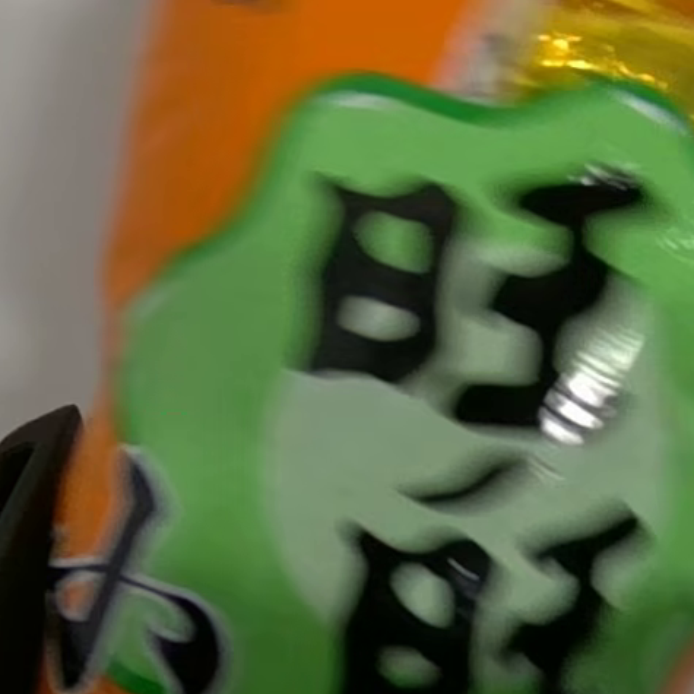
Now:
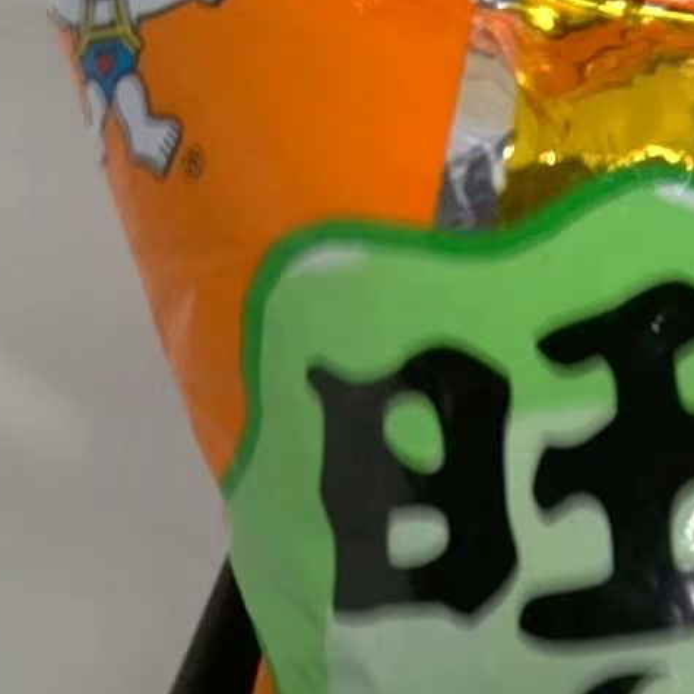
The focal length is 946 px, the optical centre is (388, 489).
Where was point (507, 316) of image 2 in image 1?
moved
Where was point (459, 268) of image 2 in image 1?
moved
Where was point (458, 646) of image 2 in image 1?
moved
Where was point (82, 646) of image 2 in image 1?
out of view
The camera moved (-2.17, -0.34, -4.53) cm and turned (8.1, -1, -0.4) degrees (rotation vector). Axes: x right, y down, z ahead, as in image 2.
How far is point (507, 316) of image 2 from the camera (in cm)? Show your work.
Same point in image 1: it moved, so can't triangulate
Depth by eye ≈ 5.7 cm
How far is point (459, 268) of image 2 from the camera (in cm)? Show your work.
Same point in image 1: it moved, so can't triangulate
Depth by eye ≈ 5.7 cm
